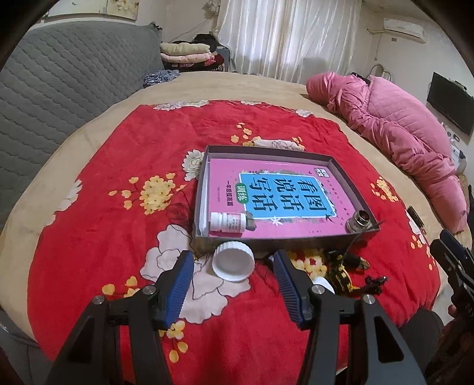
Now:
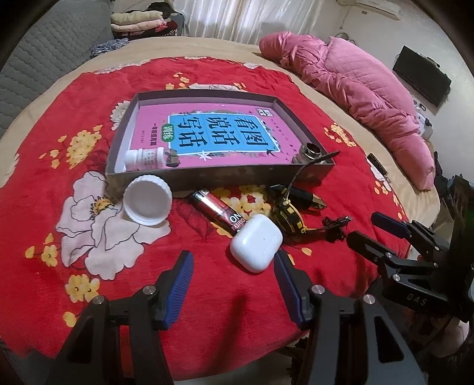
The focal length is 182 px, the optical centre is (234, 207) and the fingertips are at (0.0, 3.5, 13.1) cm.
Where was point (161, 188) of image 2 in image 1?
[246, 254]
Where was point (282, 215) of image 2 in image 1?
[336, 278]
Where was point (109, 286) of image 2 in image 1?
[195, 329]
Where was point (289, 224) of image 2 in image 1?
[341, 284]
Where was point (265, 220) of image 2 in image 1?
[323, 281]
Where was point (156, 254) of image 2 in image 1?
[239, 306]
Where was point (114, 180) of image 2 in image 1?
[201, 240]
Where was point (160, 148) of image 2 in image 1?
[242, 215]
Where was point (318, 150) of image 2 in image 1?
[368, 216]
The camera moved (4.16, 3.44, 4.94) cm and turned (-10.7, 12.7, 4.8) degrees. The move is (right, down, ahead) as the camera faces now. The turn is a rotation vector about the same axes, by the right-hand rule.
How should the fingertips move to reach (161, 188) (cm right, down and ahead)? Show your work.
In image 1: (246, 254)
Lens distortion: too large to triangulate
Depth: about 15.9 cm
Right of the camera: about -6.9 cm
Down from the camera: about -1.8 cm
Offset = (right, down, depth) - fingertips = (-6.9, -1.8, 15.9) - (0.0, 3.5, 13.1) = (-6.9, -5.3, 2.8) cm
Between the fingers? no
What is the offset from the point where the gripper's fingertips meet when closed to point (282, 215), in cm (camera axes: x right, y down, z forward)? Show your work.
In image 1: (336, 278)
Lens distortion: too large to triangulate
Depth: about 19.2 cm
Right of the camera = (x - centre x) * depth / focal length = (282 - 234) * 19.2 / 182 = 5.1 cm
Down from the camera = (y - centre y) * depth / focal length = (215 - 207) * 19.2 / 182 = 0.8 cm
Offset = (right, down, depth) - fingertips = (5.1, 0.8, 19.2) - (0.0, 3.5, 13.1) = (5.1, -2.7, 6.1) cm
Between the fingers? no
